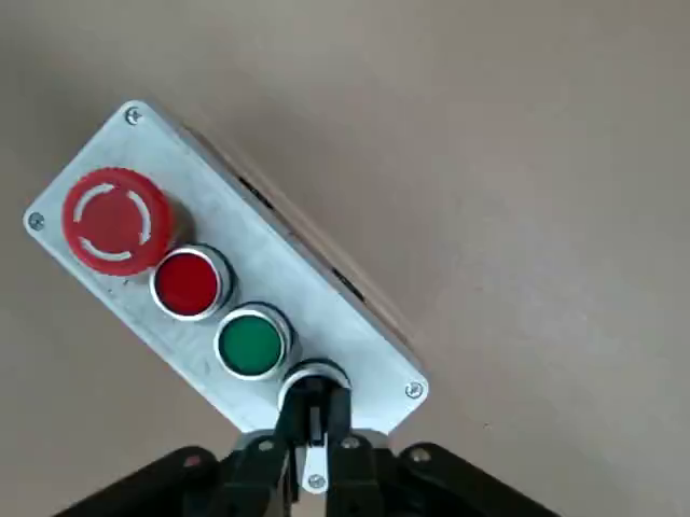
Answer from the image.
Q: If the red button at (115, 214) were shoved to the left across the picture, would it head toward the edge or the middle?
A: the edge
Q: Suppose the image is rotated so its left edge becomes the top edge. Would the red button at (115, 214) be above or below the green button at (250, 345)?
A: above
